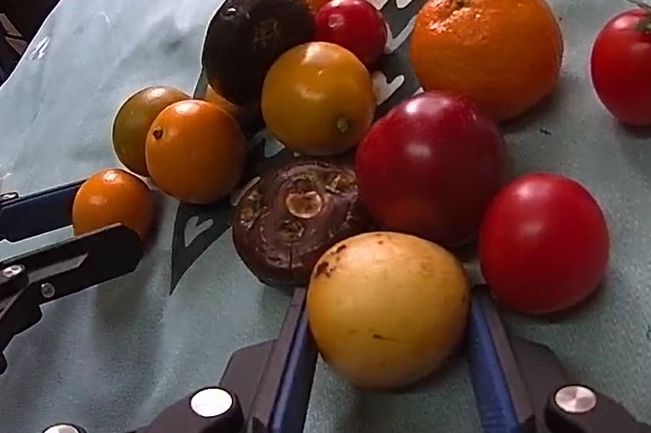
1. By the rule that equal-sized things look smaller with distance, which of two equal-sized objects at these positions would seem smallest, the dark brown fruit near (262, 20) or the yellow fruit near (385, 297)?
the dark brown fruit
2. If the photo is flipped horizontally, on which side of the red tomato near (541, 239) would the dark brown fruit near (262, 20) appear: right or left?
right
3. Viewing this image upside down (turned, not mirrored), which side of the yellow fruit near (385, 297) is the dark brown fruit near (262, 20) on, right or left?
right
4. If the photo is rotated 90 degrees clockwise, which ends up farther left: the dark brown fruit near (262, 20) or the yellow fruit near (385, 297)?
the yellow fruit
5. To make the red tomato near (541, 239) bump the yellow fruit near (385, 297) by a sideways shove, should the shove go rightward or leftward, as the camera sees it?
leftward
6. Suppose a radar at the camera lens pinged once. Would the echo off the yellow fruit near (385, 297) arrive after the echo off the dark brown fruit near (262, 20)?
no
